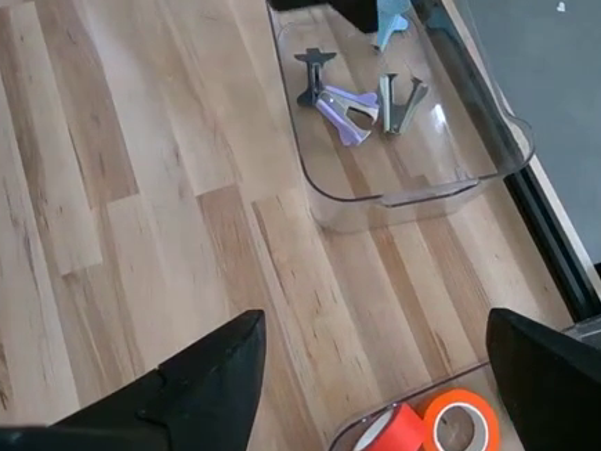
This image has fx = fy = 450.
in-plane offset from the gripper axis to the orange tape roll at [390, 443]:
2.2 cm to the right; 17.2 cm down
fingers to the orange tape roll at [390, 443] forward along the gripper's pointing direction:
14.0 cm
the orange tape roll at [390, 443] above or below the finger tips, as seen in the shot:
below
